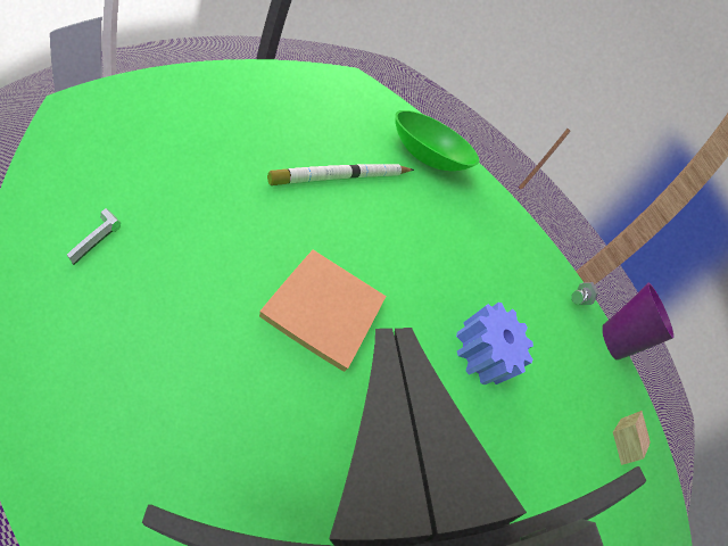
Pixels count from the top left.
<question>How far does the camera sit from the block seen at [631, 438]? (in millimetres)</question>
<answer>Roughly 153 mm</answer>
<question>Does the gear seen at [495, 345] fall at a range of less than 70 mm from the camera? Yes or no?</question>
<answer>No</answer>
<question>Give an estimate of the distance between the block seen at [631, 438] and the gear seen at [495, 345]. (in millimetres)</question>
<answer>Roughly 216 mm</answer>
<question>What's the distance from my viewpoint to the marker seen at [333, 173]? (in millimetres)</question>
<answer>Roughly 208 mm</answer>
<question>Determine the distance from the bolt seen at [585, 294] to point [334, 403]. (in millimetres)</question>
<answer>Roughly 282 mm</answer>
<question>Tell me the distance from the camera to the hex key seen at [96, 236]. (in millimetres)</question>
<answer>Roughly 110 mm</answer>
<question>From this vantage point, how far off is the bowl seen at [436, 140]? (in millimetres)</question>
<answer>Roughly 328 mm</answer>
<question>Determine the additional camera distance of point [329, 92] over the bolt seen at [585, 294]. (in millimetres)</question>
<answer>Roughly 89 mm</answer>
